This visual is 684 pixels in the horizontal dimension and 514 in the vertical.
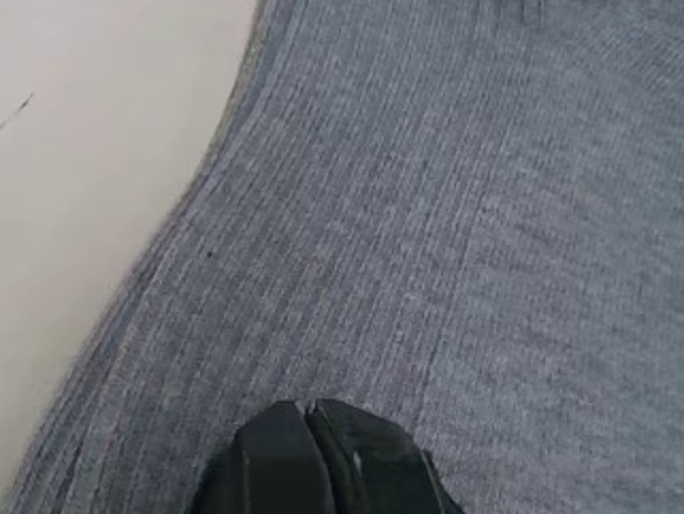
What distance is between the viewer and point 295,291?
4.05 inches

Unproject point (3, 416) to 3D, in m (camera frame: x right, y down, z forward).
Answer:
(-0.043, 0.020, 0.102)

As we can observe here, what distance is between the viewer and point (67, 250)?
0.119 meters

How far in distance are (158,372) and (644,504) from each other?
58 millimetres

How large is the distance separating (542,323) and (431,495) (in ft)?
0.152

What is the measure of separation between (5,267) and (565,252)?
0.256 feet

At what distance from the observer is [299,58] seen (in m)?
0.127

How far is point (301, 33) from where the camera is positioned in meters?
0.130

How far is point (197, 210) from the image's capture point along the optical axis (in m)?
0.109

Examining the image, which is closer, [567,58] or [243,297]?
[243,297]

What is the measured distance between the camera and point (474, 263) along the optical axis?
0.114 meters

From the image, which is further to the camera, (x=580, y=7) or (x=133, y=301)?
(x=580, y=7)

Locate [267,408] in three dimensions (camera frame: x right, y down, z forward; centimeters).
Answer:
(-0.8, 1.6, 8.8)

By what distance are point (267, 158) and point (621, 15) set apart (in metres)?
0.073

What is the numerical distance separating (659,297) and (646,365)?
0.013 m

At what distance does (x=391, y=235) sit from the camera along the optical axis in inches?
4.43

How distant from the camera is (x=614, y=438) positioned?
0.342 feet

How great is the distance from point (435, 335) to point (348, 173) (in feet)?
0.085

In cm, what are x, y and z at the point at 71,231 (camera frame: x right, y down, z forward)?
(-4.0, -0.4, 12.1)

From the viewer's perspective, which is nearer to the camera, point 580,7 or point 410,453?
point 410,453

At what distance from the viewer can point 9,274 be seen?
0.376ft
